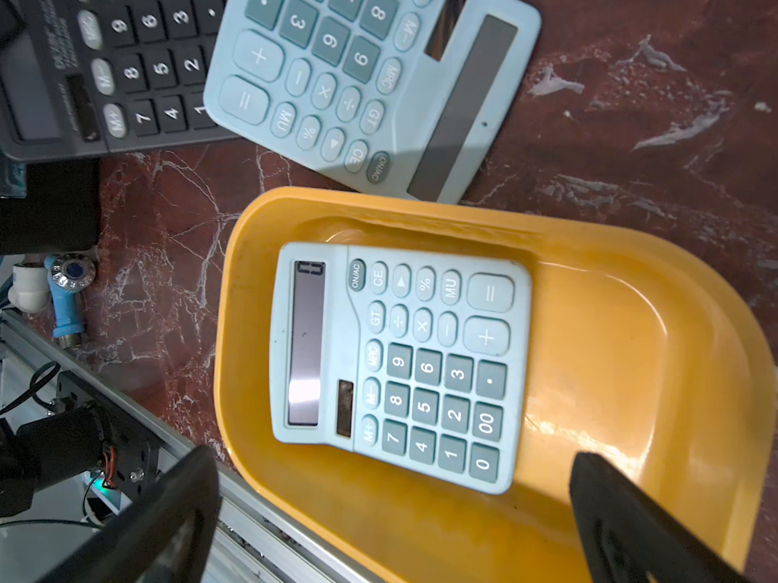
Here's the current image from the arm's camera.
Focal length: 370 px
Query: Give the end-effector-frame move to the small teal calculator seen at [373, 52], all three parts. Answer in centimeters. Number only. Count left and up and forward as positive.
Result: [+1.2, +9.2, +16.5]
